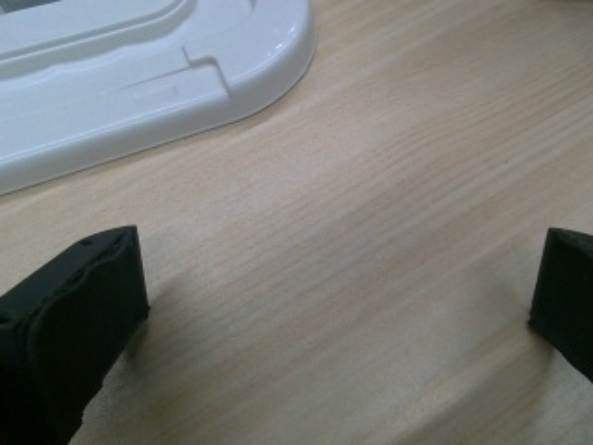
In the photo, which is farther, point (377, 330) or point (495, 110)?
point (495, 110)

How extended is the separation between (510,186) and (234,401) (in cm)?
9.1

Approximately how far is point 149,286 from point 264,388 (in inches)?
1.48

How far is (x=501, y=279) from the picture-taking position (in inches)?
3.91

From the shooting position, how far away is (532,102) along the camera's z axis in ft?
0.407

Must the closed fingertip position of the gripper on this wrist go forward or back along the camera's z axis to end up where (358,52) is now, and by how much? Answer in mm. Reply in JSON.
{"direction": "forward", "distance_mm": 22}

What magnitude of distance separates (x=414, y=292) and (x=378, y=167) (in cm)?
3.7

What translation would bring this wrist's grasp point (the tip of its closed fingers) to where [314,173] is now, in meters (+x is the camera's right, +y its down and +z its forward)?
(-0.007, -0.020, 0.001)

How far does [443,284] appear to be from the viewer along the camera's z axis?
0.324 ft

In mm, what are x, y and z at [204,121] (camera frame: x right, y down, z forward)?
(-27, -30, 117)

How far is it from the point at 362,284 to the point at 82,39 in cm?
11.1

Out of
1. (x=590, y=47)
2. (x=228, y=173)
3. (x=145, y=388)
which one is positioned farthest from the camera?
(x=590, y=47)

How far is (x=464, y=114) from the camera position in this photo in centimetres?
12.2

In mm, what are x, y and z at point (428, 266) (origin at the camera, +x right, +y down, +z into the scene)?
(34, 11, 101)

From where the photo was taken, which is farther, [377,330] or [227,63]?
[227,63]

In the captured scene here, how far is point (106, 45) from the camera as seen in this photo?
0.124 m

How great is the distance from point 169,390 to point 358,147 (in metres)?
0.080

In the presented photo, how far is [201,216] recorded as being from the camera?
0.108 metres

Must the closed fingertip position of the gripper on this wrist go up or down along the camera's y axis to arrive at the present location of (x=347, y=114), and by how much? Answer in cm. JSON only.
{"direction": "up", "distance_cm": 4.0}

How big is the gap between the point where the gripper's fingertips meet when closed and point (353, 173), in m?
0.021

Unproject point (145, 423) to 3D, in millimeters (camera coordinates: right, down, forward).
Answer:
(-32, 43, 86)

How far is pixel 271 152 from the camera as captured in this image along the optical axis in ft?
0.383

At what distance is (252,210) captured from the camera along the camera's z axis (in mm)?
109

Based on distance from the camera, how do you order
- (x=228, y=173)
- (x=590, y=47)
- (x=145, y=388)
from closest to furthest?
(x=145, y=388) → (x=228, y=173) → (x=590, y=47)

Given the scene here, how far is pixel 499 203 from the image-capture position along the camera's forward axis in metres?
0.109

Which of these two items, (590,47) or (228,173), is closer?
(228,173)
